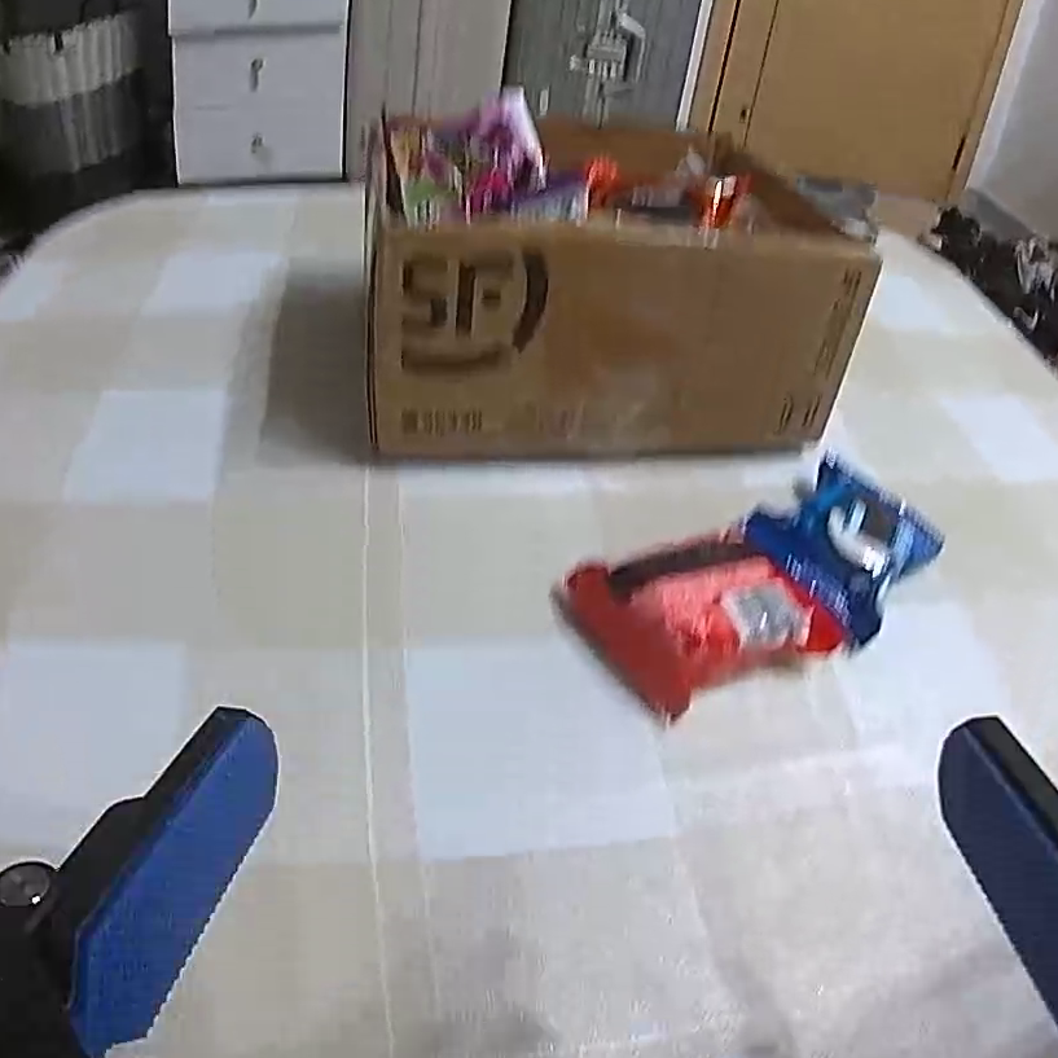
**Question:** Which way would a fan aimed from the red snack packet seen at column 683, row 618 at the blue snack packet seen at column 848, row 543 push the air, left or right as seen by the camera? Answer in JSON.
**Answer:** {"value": "right"}

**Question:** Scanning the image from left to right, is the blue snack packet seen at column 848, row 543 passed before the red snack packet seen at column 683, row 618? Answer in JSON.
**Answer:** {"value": "no"}

